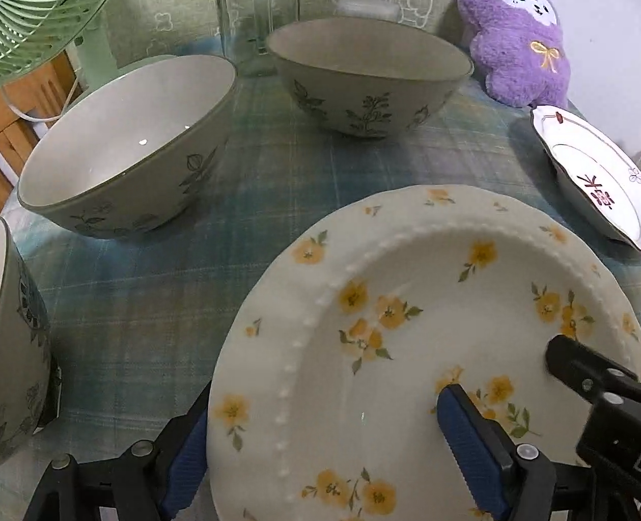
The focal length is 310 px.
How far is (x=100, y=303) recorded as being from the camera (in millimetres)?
139

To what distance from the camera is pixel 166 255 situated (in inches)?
6.07

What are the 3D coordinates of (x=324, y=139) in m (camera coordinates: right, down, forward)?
(0.002, -0.083, 0.203)

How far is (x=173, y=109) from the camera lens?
6.17 inches

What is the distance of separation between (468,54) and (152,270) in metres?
0.442

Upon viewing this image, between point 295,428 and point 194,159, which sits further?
point 194,159

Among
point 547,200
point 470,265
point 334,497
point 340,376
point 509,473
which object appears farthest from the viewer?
point 547,200

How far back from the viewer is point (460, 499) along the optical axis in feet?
0.286

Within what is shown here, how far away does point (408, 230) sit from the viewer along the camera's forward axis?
125 mm

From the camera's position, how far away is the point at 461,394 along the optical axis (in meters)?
0.095

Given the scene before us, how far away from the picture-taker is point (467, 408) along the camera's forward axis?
0.282 feet

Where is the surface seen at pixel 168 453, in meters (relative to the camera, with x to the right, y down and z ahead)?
(-0.042, 0.050, 0.065)

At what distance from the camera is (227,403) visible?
0.087 metres

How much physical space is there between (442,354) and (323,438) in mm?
60

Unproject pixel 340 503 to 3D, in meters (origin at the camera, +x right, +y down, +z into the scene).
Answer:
(0.006, 0.081, 0.082)

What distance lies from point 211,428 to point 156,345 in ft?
0.208

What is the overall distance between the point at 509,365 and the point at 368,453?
0.239 ft

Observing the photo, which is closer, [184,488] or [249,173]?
[184,488]

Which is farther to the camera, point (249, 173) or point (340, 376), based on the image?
point (249, 173)

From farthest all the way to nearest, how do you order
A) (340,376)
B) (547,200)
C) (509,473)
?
(547,200), (340,376), (509,473)

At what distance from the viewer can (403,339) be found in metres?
0.120

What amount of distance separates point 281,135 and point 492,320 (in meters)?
0.175

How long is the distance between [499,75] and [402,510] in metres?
0.364
